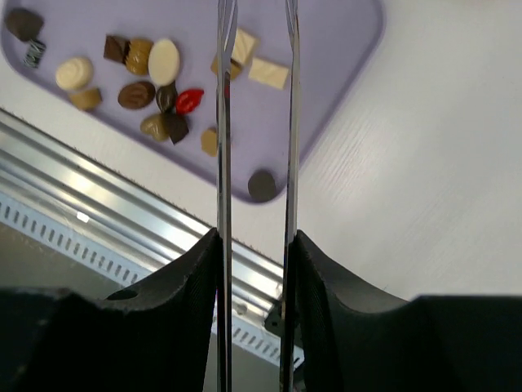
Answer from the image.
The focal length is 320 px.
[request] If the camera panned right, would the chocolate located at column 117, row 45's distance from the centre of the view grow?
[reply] Yes.
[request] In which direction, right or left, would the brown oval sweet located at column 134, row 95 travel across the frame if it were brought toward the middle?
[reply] Right.
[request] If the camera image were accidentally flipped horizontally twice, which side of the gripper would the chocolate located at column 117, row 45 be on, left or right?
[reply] Left.
